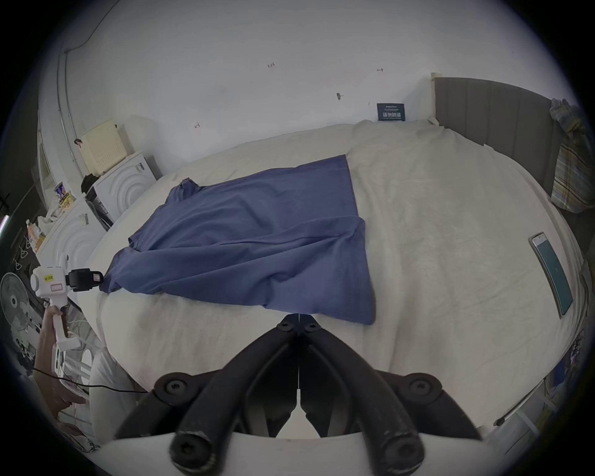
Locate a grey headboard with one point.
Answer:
(489, 107)

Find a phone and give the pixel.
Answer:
(553, 273)

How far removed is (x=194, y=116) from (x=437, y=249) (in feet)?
4.864

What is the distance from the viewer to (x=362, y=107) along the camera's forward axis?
805 millimetres

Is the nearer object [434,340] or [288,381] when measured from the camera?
[288,381]

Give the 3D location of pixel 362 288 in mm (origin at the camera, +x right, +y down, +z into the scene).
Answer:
(70, 54, 176)

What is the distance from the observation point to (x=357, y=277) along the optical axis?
0.186 m

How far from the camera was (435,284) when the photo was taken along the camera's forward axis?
15.3 cm

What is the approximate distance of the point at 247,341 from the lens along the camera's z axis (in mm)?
164

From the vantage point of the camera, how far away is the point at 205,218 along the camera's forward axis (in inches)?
13.88

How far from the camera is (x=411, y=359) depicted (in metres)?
0.113

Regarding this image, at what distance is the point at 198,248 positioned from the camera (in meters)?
0.238

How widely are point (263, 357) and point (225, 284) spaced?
15.8cm

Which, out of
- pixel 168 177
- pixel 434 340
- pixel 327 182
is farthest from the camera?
pixel 168 177

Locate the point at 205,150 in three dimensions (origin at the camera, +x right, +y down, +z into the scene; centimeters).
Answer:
(-69.5, -66.5, 112.1)

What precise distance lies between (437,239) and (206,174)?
765 mm

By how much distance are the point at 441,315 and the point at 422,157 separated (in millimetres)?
391

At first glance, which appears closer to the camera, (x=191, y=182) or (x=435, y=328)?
(x=435, y=328)

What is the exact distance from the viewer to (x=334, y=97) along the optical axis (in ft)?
2.599
